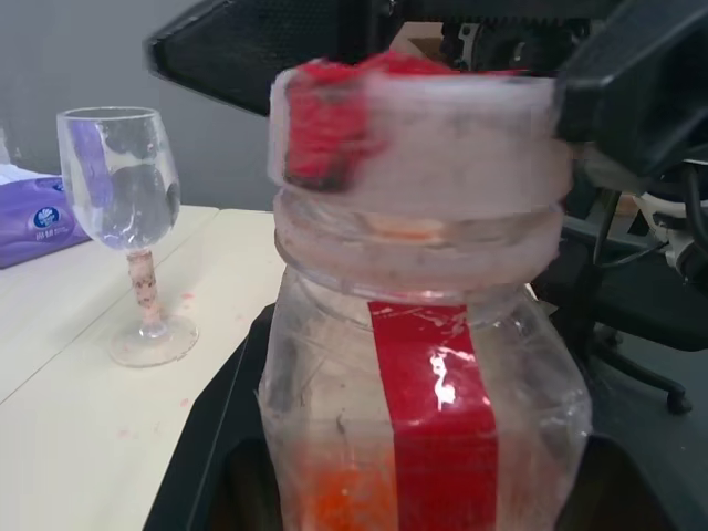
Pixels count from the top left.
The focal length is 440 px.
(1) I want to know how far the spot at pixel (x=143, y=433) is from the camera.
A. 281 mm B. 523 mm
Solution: A
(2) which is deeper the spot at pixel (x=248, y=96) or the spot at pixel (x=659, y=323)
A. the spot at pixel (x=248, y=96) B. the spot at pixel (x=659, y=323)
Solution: B
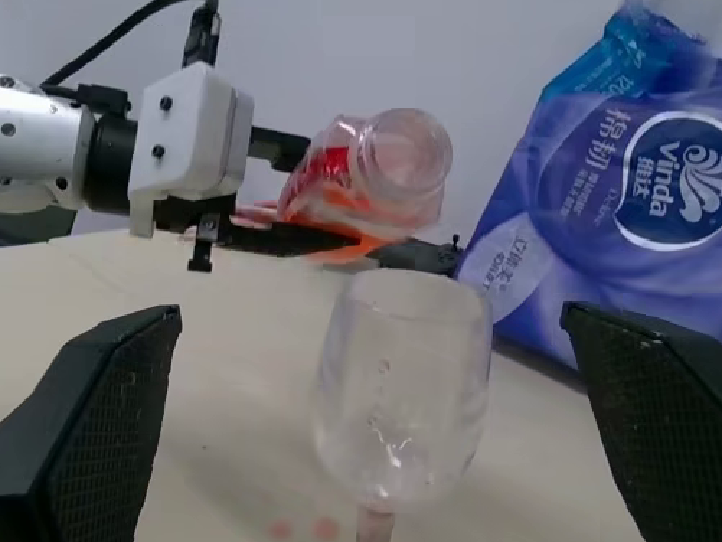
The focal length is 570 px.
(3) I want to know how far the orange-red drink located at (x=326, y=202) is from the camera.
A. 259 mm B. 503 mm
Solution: A
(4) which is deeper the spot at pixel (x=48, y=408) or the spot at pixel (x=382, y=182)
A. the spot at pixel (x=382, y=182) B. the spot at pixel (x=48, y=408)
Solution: A
